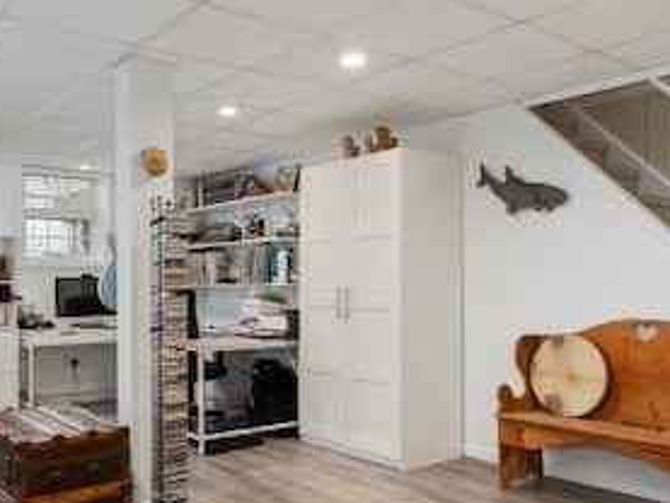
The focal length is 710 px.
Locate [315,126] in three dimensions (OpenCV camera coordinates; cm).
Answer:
(-16, -96, 551)

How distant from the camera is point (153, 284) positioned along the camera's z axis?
364cm

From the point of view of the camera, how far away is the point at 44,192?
23.6ft

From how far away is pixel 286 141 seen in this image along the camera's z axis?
6010mm

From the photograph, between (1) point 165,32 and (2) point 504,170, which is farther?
(2) point 504,170

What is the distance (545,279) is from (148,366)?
2.63 m

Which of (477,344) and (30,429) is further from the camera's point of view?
(477,344)

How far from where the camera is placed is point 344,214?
5.24 meters

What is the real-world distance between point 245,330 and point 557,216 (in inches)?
108

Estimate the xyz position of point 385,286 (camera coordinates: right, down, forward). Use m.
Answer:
(0.34, 0.25, 4.90)

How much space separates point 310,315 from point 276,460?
1155 millimetres

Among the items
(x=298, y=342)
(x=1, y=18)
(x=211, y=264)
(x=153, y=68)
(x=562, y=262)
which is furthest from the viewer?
(x=211, y=264)

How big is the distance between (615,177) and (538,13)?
76.7 inches

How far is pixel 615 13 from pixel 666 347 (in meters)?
1.86

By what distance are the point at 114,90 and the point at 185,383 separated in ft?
6.01

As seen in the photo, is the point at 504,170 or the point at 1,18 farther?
the point at 504,170

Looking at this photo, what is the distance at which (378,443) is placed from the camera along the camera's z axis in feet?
16.0

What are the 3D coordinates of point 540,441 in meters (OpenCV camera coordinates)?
(1.19, 1.12, 4.16)

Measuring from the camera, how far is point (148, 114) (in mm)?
3765

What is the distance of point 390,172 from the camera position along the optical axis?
4.91 metres

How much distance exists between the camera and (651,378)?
4074 mm

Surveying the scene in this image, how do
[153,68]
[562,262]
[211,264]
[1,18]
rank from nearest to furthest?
[1,18]
[153,68]
[562,262]
[211,264]

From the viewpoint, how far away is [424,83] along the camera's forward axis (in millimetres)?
4374
